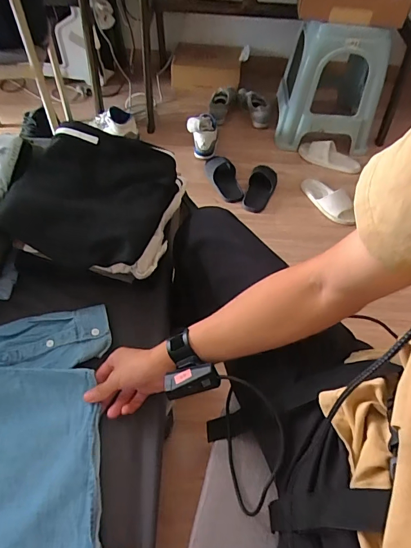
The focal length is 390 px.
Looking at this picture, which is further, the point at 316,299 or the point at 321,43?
the point at 321,43

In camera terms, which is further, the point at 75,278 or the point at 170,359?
the point at 75,278

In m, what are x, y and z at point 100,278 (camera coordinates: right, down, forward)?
(-0.192, 0.008, 0.707)

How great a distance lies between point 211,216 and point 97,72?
5.359 feet

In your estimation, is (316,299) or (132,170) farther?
(132,170)

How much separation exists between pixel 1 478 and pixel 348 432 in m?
0.450

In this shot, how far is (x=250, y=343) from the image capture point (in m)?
0.488

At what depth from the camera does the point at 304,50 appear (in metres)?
1.382

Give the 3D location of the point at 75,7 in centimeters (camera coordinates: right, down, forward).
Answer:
(-59.1, -120.9, 175.7)

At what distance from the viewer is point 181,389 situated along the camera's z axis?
1.646 ft

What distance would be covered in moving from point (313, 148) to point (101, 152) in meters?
1.141

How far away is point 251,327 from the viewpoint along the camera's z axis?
1.573ft

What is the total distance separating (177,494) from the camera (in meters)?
0.889

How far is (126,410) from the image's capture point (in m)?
0.567

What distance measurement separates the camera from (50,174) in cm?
68.7

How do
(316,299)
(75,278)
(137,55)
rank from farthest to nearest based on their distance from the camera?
1. (137,55)
2. (75,278)
3. (316,299)

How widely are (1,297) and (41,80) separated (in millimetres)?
988

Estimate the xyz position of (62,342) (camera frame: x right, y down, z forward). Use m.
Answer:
(-0.231, 0.112, 0.626)

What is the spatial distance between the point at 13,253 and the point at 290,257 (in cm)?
91.4

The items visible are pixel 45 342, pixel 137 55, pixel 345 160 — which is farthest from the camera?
pixel 137 55

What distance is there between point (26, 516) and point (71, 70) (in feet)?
6.917

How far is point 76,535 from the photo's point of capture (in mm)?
484

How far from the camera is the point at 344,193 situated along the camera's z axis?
140.2 centimetres
